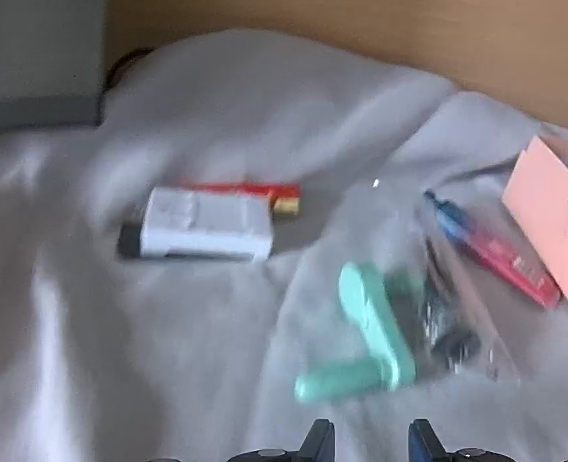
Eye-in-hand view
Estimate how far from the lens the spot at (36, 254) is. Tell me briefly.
27.1cm.

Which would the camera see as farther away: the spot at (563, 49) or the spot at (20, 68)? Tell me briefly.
The spot at (563, 49) is the more distant one.

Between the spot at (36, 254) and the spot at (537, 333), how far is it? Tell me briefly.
30.8cm or so.

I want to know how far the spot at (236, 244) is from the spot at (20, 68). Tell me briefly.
16.6cm or so.

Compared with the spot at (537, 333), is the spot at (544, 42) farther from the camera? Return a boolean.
True

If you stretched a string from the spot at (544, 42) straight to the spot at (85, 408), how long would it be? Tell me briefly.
Looks like 45.0cm.

